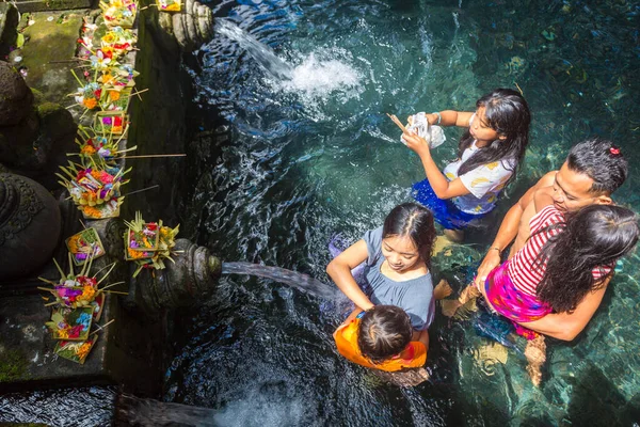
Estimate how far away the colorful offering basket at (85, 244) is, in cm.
292.8
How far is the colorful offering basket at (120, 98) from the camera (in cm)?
362.3
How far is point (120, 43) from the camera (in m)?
3.90
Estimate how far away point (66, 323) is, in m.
2.68
